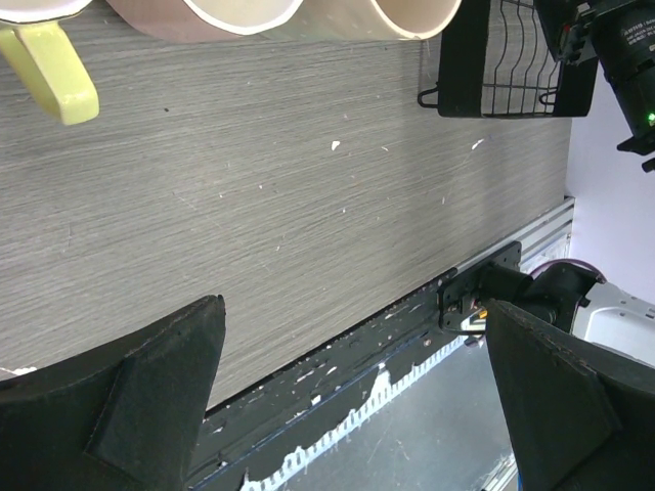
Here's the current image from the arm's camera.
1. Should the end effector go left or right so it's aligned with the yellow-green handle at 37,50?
left
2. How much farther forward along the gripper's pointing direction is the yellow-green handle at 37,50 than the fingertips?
roughly 0.077 meters
